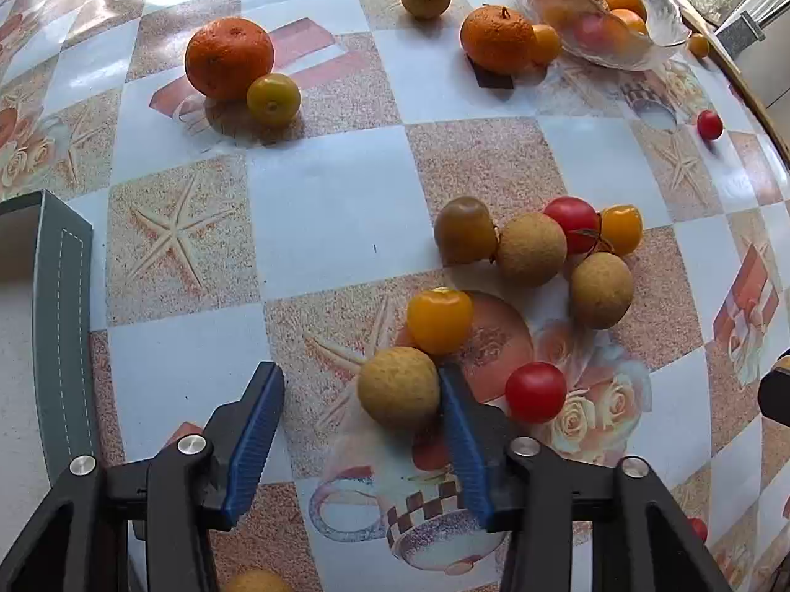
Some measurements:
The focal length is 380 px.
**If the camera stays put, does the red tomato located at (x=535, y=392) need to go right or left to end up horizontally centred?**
left

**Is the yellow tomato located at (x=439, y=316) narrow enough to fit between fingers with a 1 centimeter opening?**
no

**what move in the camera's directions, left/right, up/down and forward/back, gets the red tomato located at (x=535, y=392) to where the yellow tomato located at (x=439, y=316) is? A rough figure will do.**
3 centimeters left; 3 centimeters up; 1 centimeter forward

